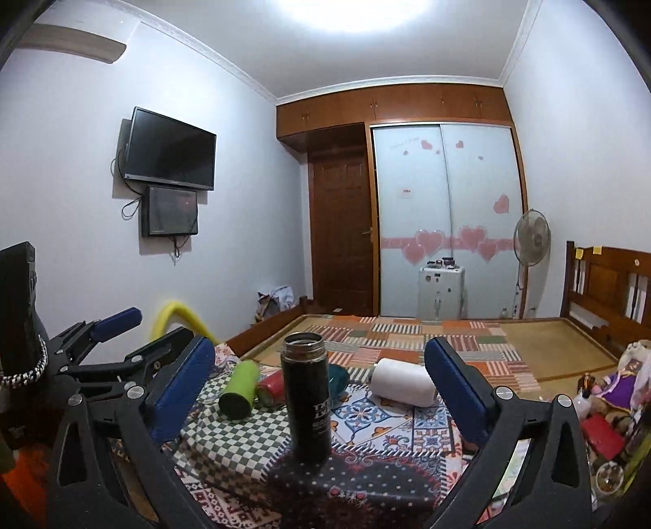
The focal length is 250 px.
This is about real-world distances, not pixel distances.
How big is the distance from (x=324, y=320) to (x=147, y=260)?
116.2cm

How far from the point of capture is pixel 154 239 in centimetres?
124.6

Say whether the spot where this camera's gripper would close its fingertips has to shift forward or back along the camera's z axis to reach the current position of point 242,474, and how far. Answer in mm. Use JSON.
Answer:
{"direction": "forward", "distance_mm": 149}

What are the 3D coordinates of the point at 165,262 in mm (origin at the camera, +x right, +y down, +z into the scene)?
(-928, -48, 1329)

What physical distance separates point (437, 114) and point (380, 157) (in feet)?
2.495

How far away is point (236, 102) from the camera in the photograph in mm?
1805

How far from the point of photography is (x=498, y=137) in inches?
66.78

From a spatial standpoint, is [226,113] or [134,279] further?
[226,113]

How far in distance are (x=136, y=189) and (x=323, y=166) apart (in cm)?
238.9

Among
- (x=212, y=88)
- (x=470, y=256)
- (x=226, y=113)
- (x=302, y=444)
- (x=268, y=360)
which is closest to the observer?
(x=302, y=444)

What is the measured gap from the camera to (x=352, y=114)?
218.5 cm

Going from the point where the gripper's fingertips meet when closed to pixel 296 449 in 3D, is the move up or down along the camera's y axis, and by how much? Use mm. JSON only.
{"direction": "down", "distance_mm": 232}

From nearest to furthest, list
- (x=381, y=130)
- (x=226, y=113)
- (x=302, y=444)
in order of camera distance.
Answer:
(x=302, y=444) < (x=226, y=113) < (x=381, y=130)

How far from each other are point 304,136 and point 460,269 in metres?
2.091

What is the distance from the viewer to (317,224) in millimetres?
3158

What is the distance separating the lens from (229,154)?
1830mm

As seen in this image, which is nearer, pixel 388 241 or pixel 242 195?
pixel 242 195

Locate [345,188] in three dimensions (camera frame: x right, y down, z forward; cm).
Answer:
(33.0, -99.6, 295.6)

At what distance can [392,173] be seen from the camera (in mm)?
2193

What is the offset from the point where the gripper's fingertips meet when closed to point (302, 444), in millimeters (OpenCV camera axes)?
(-25, 216, 171)

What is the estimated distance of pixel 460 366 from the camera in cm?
8.8

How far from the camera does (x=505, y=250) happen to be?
184.3 cm

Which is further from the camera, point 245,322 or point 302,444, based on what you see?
point 245,322

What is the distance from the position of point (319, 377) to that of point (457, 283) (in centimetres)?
178.5

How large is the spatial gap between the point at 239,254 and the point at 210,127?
1083 mm

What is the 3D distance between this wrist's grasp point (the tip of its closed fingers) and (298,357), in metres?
0.178

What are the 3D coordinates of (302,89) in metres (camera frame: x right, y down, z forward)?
(-0.175, -1.963, 2.225)
